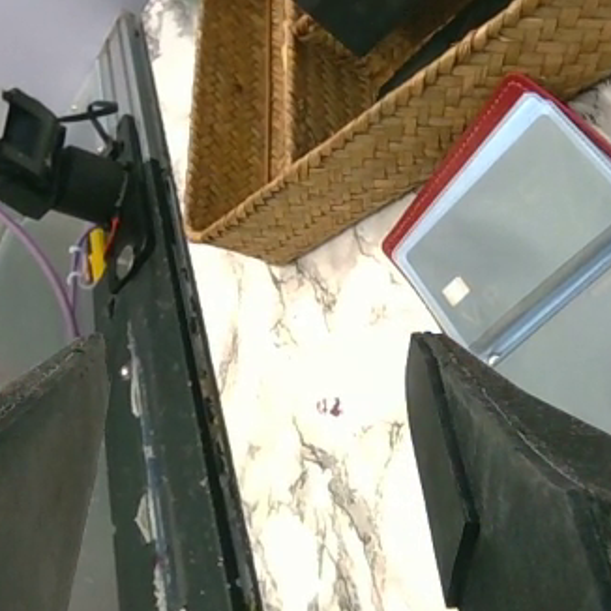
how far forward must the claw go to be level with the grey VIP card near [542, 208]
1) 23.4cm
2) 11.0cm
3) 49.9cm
2
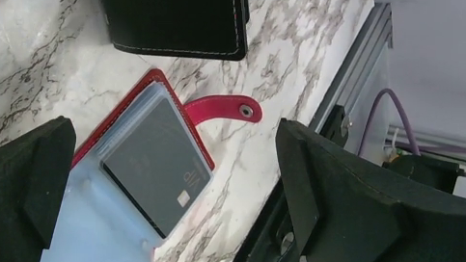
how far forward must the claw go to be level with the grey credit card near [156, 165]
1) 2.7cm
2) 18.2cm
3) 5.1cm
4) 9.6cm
1
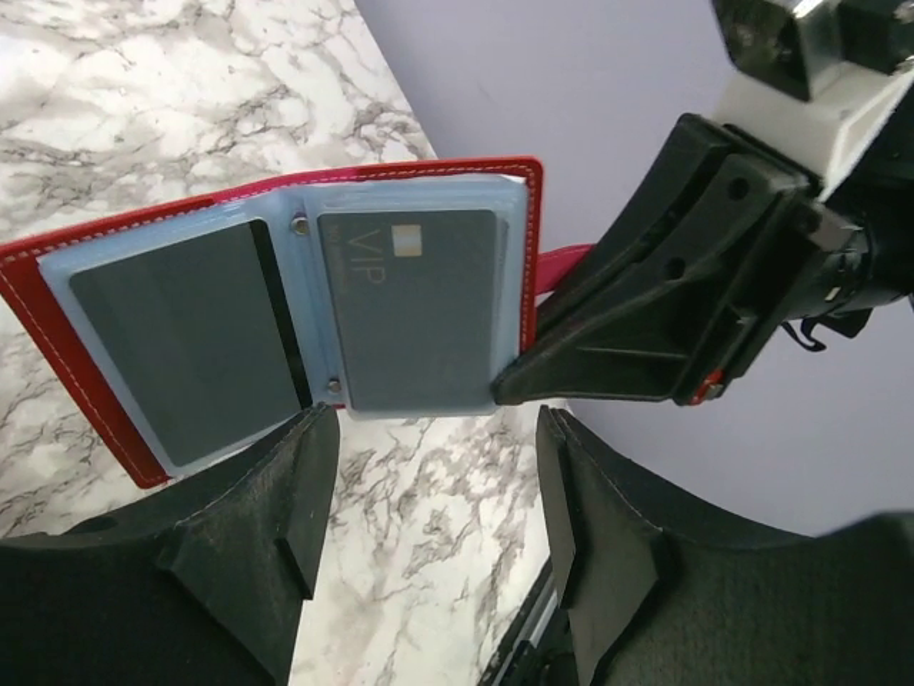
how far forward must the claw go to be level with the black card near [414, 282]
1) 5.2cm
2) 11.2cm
1
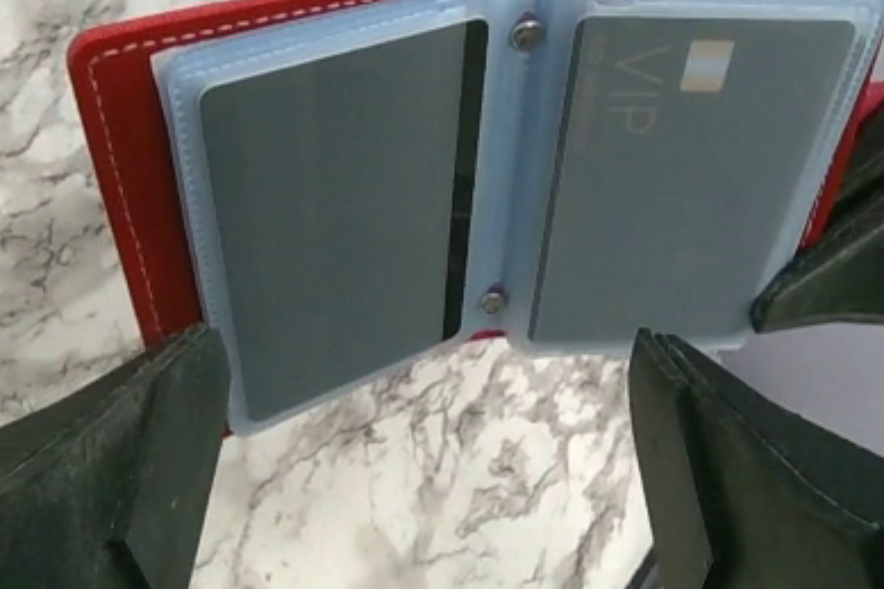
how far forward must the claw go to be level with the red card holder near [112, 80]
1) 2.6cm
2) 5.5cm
1
